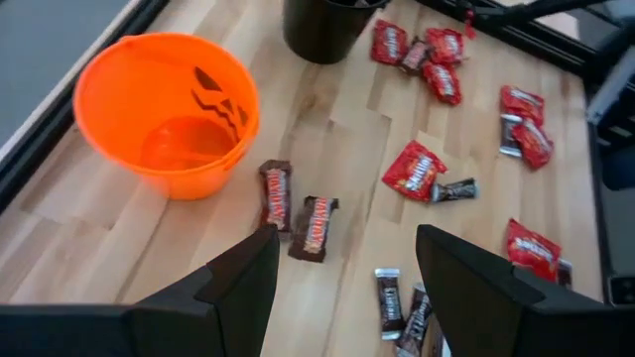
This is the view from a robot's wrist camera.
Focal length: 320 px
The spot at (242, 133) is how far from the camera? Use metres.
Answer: ~0.352 metres
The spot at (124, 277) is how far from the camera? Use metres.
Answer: ~0.317 metres
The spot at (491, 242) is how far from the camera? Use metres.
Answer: ~0.438 metres
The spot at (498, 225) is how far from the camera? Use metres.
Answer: ~0.451 metres
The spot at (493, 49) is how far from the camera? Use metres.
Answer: ~0.598 metres
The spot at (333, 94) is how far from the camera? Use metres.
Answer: ~0.466 metres
